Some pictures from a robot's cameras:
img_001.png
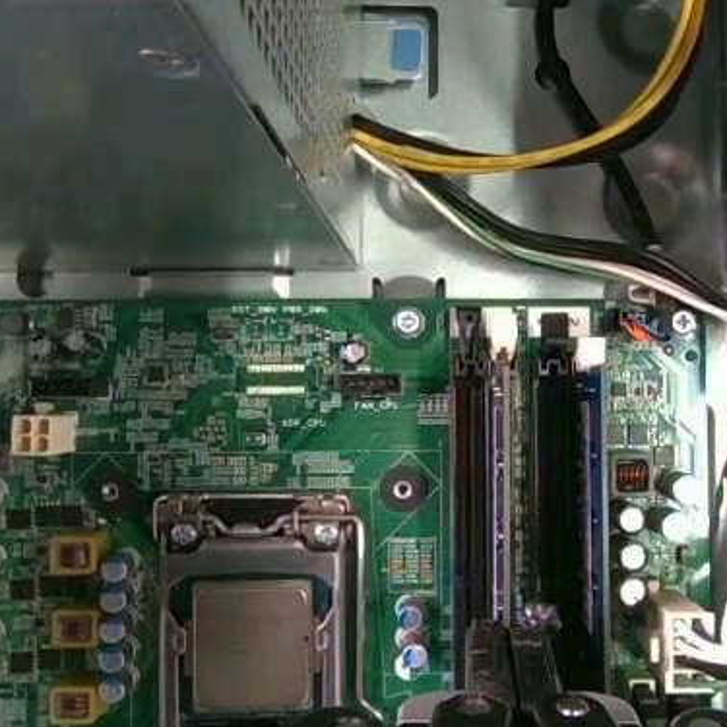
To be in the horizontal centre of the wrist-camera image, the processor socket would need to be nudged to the right.
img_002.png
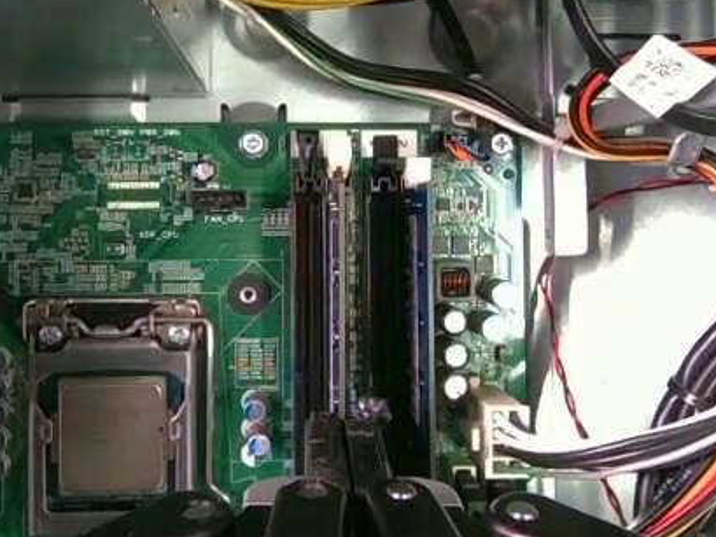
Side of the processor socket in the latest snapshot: left.
